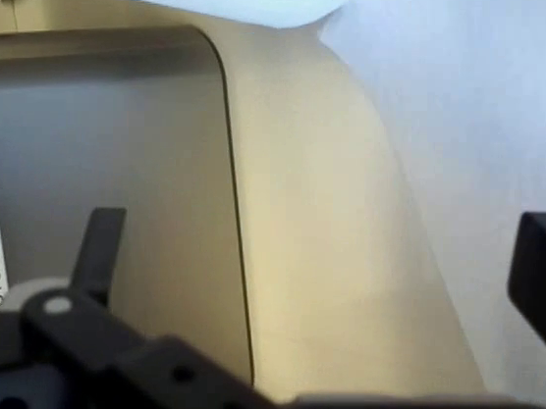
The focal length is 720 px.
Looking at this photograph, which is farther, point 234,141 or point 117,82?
point 234,141

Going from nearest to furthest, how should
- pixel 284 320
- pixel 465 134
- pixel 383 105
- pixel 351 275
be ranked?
pixel 465 134, pixel 383 105, pixel 351 275, pixel 284 320

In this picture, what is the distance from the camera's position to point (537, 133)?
29.6 centimetres

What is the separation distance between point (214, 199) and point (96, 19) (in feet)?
0.614

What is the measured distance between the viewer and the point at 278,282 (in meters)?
0.411

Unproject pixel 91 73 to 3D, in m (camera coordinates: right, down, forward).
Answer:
(-0.091, -0.066, 0.349)

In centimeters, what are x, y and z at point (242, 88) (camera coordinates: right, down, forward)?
(-1.8, -6.6, 40.4)

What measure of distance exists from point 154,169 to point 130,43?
6.9 centimetres

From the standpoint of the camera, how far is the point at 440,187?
33.0 cm

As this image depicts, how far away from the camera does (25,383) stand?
112 millimetres

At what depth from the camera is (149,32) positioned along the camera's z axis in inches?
15.40

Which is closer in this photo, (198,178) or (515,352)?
(515,352)

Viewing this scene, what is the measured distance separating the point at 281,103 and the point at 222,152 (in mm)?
47

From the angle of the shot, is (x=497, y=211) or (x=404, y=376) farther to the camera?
(x=404, y=376)

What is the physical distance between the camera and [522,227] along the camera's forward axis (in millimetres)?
165

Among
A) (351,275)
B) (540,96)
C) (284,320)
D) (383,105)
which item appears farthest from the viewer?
(284,320)

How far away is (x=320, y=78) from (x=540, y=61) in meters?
0.109

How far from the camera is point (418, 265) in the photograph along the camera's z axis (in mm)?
345

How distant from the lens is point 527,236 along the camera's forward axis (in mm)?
163

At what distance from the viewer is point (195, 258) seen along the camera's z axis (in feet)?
1.302

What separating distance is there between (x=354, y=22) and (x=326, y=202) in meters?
0.092

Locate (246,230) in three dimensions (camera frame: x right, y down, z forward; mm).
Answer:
(-16, 15, 420)

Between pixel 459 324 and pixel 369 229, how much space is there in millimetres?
59
